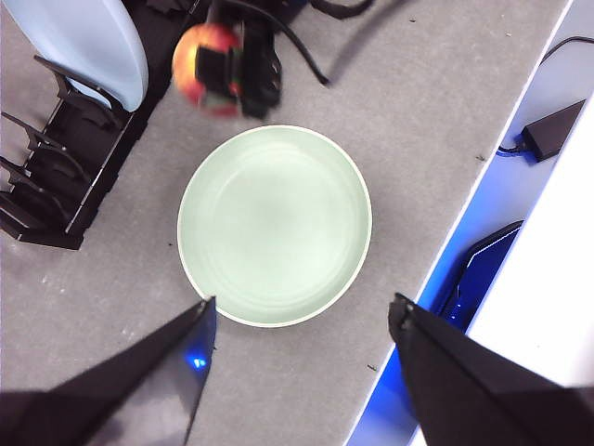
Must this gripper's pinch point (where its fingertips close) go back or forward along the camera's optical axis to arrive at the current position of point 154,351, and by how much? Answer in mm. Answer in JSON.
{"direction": "back", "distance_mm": 39}

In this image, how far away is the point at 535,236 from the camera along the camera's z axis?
38.1cm

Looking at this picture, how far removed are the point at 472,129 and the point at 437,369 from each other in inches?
13.93

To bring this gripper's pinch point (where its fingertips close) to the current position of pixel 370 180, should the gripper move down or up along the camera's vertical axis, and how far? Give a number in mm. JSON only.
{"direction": "up", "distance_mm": 70}

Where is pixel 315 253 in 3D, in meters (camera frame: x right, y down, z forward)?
(0.011, 0.030, 0.418)

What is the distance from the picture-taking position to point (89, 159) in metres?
0.500

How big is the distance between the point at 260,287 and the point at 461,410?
34.7cm

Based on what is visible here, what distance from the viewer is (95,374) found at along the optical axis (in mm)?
84

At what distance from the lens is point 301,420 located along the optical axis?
0.400 metres

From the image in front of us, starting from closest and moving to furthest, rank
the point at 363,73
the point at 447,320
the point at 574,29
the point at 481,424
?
the point at 481,424 < the point at 363,73 < the point at 447,320 < the point at 574,29

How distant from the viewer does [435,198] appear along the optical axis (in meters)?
0.401

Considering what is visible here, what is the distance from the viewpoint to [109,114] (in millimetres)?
482

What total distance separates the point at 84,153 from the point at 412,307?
0.494 m

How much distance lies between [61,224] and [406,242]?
380mm

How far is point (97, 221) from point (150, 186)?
3.02 inches

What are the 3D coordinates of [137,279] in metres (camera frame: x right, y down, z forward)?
(-0.183, 0.061, 0.467)

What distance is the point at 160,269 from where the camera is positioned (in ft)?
1.514

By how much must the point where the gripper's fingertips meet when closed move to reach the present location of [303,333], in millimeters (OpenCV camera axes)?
(0, 80, 280)

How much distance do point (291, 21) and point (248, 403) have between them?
0.407 metres

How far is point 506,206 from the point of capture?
3.503 feet

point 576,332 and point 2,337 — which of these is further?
point 2,337

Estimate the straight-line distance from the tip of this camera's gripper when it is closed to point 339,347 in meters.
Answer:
0.286

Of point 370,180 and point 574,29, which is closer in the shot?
point 370,180

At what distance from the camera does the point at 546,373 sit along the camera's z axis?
35.8 centimetres

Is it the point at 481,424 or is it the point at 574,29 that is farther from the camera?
the point at 574,29

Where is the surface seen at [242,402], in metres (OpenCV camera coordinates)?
(-0.060, 0.176, 0.416)

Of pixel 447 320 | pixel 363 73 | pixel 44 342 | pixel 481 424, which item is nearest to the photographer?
pixel 481 424
